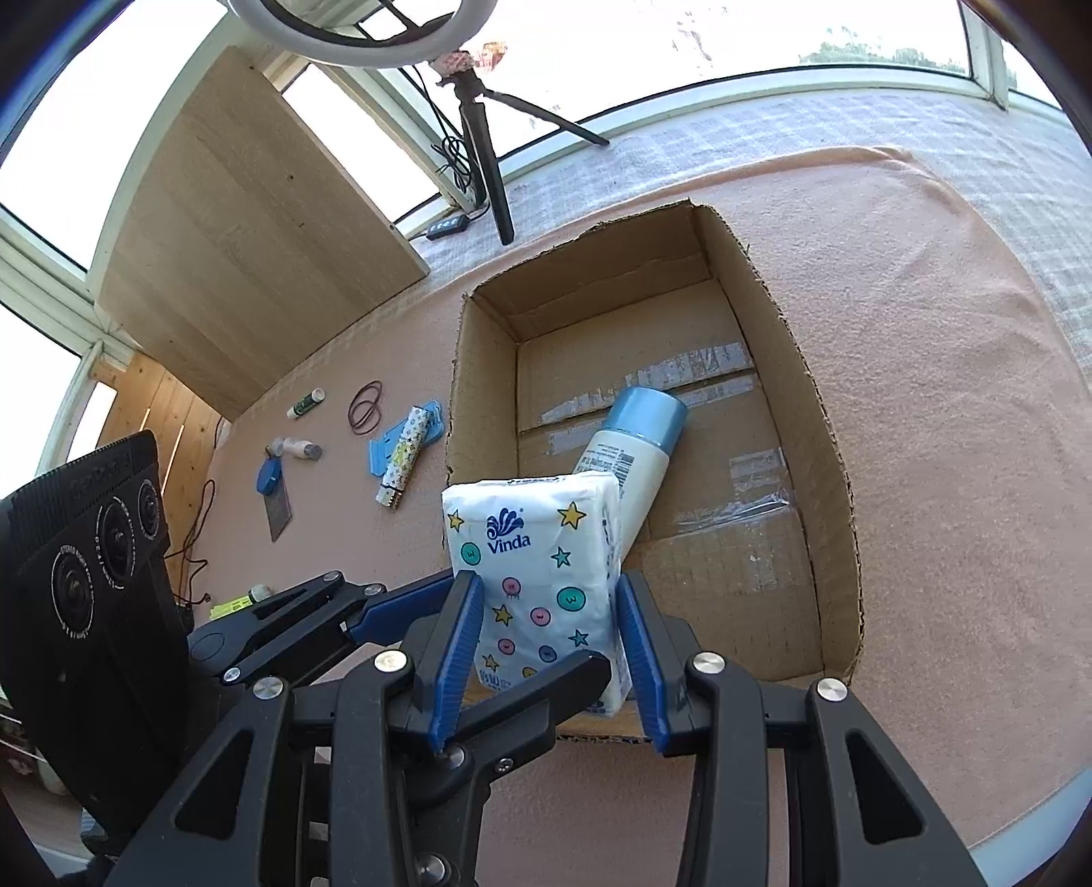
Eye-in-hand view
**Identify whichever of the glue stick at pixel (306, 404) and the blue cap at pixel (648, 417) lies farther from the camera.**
The glue stick

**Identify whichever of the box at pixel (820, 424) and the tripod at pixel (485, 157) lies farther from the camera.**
The tripod

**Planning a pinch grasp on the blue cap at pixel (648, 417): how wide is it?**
3.8 cm

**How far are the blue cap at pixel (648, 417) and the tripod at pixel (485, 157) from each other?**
32.6 cm

